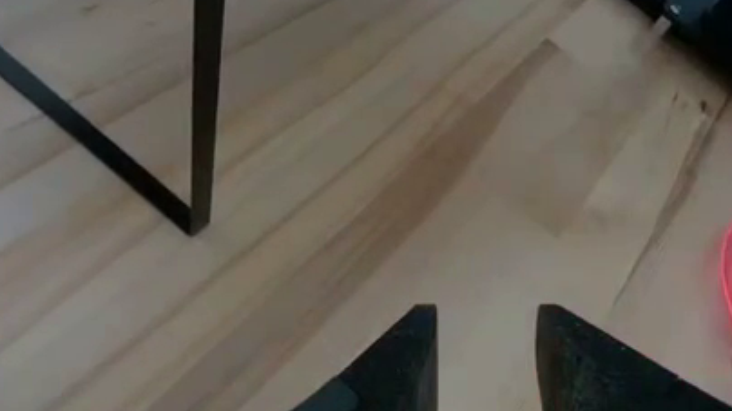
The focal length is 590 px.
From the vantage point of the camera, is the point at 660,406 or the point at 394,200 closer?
the point at 660,406

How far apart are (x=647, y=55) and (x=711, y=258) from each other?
187mm

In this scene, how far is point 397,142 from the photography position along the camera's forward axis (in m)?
0.343

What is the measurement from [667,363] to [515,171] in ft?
0.465

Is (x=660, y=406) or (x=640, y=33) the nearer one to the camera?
(x=660, y=406)

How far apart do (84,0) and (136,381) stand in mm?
215

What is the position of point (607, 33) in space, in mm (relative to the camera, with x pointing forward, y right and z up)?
(458, 195, 139)

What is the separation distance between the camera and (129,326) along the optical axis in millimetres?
255

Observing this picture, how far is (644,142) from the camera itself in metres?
0.398

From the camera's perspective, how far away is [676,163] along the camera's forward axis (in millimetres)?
395

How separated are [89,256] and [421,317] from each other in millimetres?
212

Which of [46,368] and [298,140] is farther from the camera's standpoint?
[298,140]

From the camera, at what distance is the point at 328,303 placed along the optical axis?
0.921 feet

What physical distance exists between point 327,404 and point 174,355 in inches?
8.02

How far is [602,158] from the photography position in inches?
14.95

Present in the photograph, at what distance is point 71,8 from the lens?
33.9cm

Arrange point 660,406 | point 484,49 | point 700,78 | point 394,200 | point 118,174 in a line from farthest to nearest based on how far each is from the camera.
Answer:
point 700,78 → point 484,49 → point 394,200 → point 118,174 → point 660,406

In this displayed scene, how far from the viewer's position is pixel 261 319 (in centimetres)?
26.9

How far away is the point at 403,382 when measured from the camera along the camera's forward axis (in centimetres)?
7.2

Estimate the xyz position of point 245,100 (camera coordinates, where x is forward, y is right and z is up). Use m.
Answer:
(0.333, -0.064, 0.057)

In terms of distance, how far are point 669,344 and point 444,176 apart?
16.1 centimetres

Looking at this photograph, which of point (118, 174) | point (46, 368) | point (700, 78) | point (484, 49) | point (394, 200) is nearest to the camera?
point (46, 368)

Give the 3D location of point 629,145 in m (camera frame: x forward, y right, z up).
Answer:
(0.393, 0.185, 0.042)
